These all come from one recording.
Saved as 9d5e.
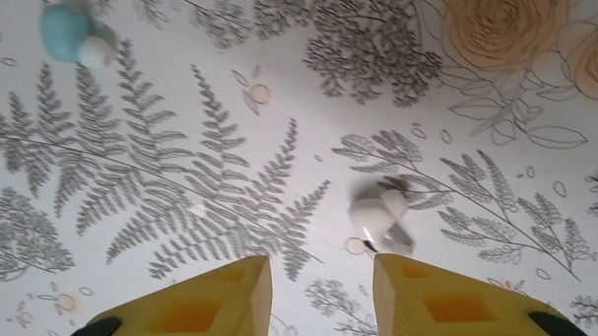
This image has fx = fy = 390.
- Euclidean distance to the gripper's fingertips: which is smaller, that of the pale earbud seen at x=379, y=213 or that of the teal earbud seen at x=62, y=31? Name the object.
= pale earbud
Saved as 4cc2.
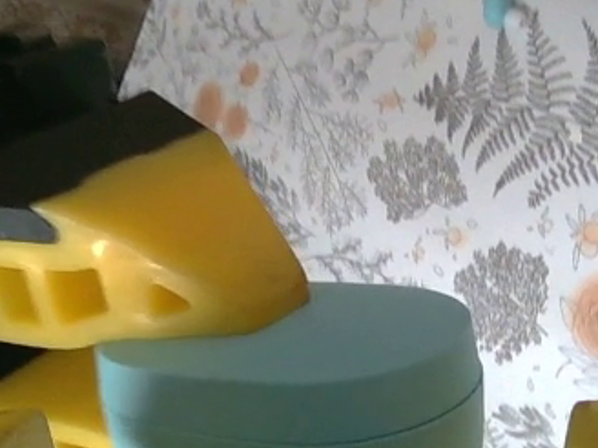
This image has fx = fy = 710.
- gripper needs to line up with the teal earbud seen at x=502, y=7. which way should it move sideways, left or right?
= right
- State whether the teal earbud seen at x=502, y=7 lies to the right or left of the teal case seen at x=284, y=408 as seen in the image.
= right
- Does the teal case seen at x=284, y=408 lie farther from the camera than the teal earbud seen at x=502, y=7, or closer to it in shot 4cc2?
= closer
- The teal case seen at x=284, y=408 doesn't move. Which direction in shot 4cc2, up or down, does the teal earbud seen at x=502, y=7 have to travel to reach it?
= down
